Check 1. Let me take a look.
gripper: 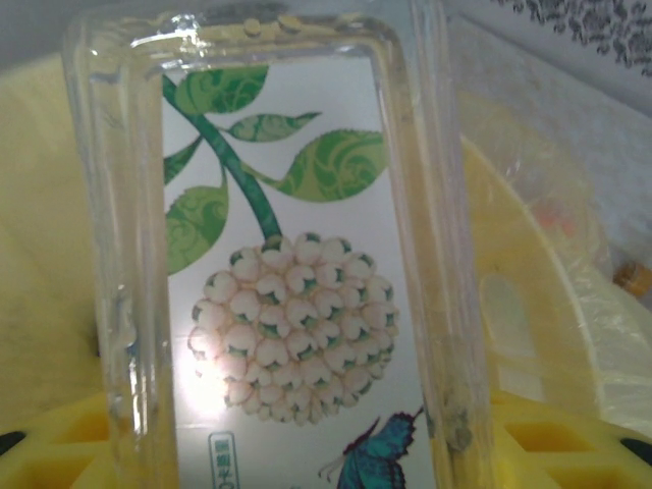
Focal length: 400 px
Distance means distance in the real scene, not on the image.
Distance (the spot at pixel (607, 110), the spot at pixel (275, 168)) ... 62.4 cm
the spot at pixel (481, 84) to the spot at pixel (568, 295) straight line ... 49.0 cm
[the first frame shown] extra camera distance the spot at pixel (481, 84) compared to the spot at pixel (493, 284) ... 37.5 cm
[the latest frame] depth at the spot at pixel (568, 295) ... 12.7 cm
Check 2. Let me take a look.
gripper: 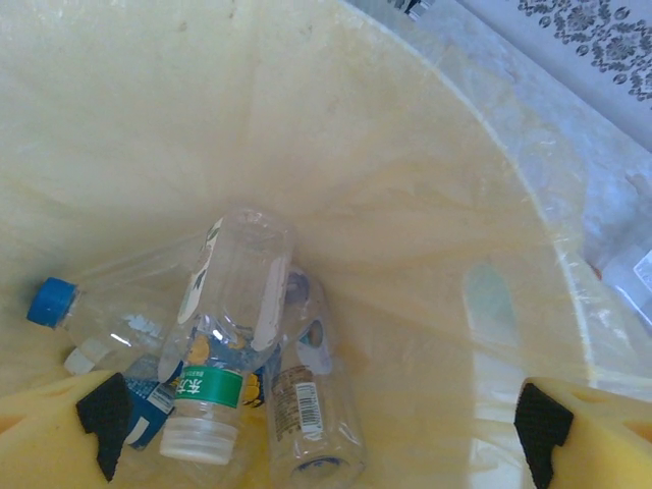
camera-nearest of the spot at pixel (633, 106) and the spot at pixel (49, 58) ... the spot at pixel (49, 58)
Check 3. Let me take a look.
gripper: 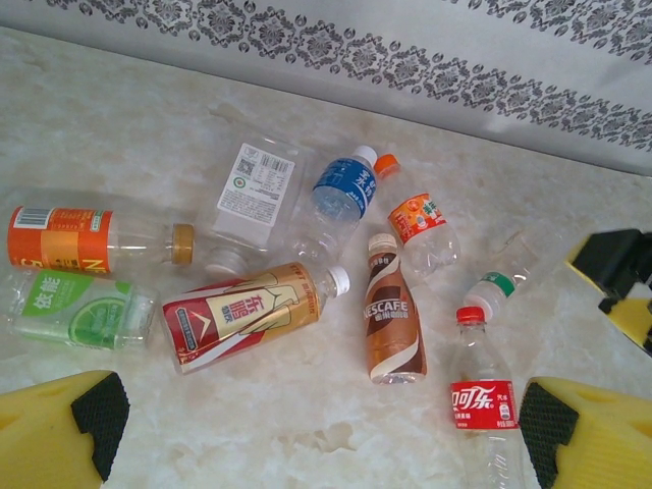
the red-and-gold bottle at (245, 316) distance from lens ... 35.1 cm
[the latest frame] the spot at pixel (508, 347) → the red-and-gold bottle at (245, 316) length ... 33.6 cm
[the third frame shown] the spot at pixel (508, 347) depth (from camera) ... 49.1 cm
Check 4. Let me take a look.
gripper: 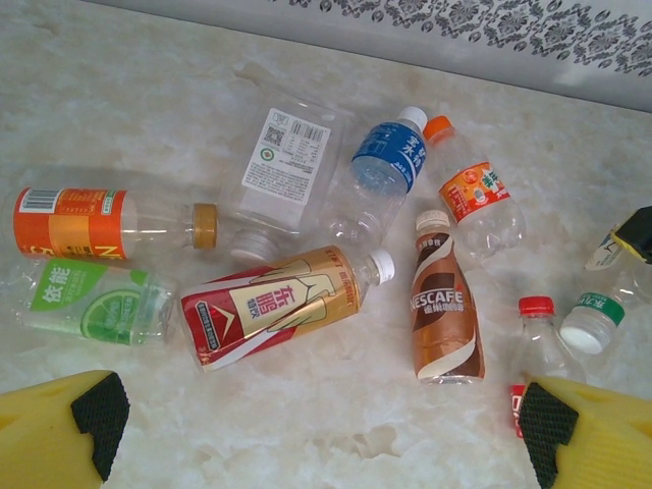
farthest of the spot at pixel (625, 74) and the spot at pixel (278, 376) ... the spot at pixel (625, 74)
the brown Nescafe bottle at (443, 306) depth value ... 34.4 cm
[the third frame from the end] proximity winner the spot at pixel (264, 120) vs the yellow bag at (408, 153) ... the yellow bag at (408, 153)
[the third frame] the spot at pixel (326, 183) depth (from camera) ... 44.2 cm
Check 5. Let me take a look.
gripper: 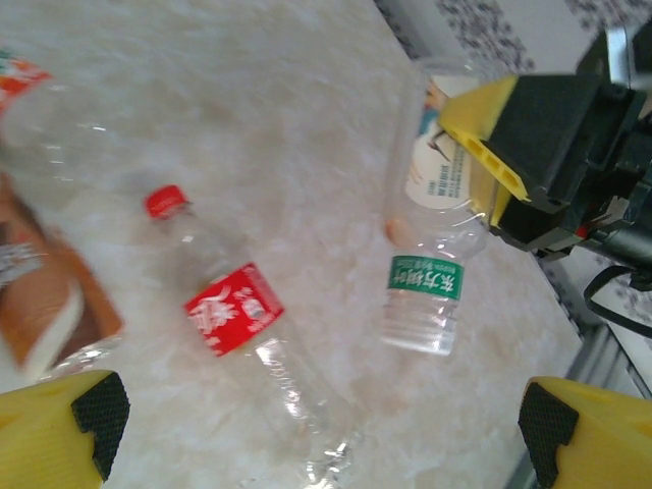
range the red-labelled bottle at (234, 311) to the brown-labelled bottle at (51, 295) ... 10.7 cm
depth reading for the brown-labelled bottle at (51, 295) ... 22.2 cm
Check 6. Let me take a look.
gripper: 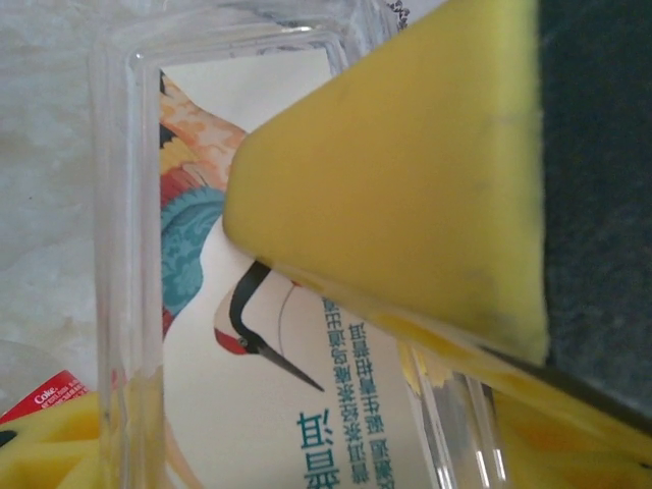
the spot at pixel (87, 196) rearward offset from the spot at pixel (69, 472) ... 20.5 cm
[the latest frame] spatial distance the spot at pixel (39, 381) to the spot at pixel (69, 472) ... 18.6 cm
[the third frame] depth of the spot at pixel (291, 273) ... 38.3 cm
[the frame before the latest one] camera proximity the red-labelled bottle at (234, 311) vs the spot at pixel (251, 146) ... the red-labelled bottle at (234, 311)
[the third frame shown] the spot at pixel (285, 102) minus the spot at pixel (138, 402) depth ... 17.8 cm
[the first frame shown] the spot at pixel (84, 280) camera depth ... 23.9 cm
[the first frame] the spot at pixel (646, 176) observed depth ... 49.0 cm
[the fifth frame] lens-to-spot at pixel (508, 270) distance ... 54.1 cm
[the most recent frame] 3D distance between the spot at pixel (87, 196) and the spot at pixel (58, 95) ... 8.6 cm
